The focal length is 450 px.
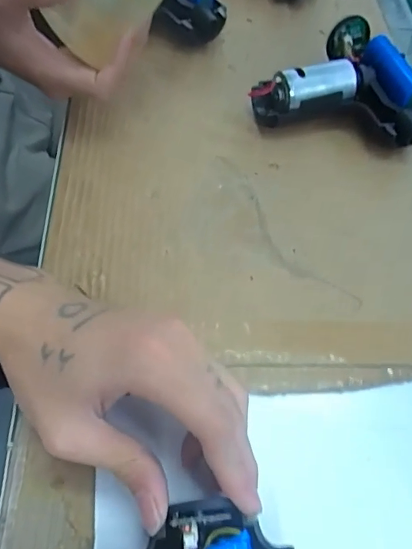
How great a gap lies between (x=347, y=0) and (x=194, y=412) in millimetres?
462

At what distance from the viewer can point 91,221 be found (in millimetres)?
308

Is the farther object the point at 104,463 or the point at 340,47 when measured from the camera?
the point at 340,47

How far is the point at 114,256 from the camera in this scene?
0.299m

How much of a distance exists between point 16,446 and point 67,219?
0.492 ft

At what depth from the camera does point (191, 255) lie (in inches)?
11.85

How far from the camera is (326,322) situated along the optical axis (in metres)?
0.288

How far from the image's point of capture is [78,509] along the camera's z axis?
22.3 centimetres

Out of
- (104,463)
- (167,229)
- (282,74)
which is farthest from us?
(282,74)

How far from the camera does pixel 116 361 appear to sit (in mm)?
188

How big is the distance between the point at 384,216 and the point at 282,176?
0.080 m

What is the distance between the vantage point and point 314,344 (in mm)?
278

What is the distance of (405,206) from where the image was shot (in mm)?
324

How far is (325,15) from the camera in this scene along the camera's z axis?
0.444 meters

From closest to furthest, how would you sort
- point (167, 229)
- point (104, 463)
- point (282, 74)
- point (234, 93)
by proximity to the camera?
1. point (104, 463)
2. point (167, 229)
3. point (282, 74)
4. point (234, 93)

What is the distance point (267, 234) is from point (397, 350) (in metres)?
0.113

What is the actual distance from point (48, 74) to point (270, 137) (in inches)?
6.89

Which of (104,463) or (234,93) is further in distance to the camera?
(234,93)

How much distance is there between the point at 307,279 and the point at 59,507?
201 mm

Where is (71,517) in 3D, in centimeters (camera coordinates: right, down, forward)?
(-6.9, 12.4, 22.1)

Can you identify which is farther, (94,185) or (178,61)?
(178,61)

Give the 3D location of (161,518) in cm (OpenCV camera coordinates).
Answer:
(-1.9, 10.6, 19.0)

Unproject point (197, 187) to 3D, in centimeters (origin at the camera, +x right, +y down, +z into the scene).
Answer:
(-0.7, -6.4, 33.0)
